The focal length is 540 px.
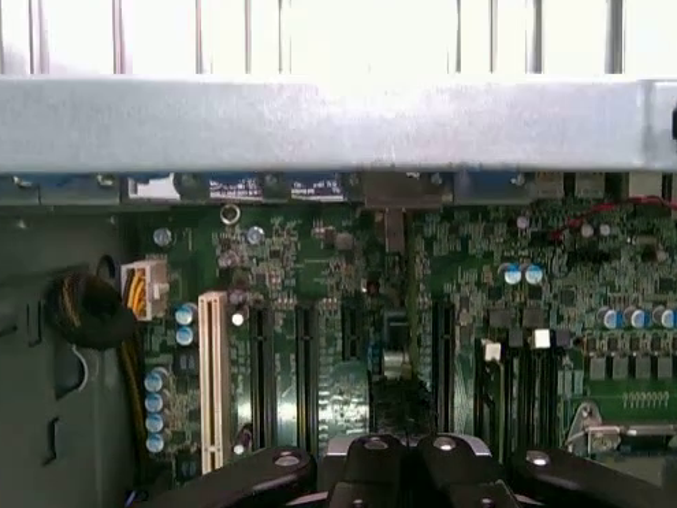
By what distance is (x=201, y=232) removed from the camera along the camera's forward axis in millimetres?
244

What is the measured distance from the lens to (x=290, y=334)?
24.6 cm

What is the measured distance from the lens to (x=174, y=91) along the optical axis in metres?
0.090

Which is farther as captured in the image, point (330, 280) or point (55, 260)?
point (330, 280)

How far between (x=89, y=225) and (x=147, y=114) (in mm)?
141

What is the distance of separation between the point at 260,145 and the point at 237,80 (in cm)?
1.2

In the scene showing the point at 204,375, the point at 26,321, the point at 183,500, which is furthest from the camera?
the point at 204,375

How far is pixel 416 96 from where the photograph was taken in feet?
0.294

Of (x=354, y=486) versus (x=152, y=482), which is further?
(x=152, y=482)

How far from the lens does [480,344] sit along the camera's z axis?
0.241 metres

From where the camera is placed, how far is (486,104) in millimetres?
89

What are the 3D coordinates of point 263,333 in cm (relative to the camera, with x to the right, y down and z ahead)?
(-3.3, 3.5, 24.1)

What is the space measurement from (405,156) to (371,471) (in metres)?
0.057

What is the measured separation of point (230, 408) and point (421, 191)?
0.523 feet

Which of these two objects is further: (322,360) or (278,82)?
(322,360)

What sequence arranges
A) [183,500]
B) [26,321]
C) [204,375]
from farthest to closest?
[204,375] → [26,321] → [183,500]

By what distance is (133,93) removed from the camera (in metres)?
0.091

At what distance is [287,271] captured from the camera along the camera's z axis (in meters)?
0.244

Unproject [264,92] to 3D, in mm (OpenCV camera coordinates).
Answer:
(-12, -27, 90)

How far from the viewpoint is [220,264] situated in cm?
23.4

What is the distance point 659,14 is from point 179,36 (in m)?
0.231

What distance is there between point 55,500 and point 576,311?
22.0 cm

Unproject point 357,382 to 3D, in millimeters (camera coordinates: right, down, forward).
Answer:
(9, 58, 246)
